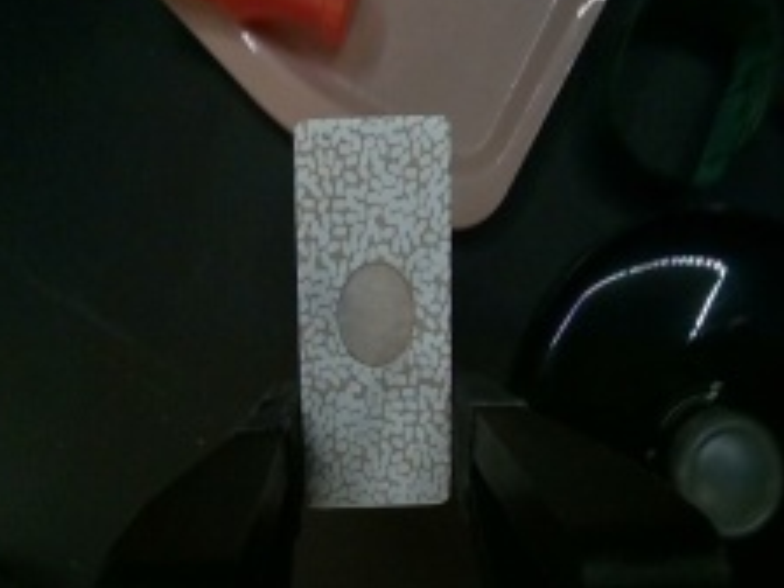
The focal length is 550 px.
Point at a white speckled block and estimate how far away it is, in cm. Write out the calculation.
Pixel: (372, 302)
Opposite edges: (299, 311), (449, 311)
Size in pixels = 449 - 299 = 150 px
True size ≈ 3.4 cm
Depth = focal length × true size / size in pixels = 550 × 3.4 / 150 = 12.5 cm
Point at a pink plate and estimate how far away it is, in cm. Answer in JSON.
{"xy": [523, 57], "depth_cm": 17.6}
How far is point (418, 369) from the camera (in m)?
0.12
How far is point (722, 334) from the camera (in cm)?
16.3
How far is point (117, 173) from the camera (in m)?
0.22
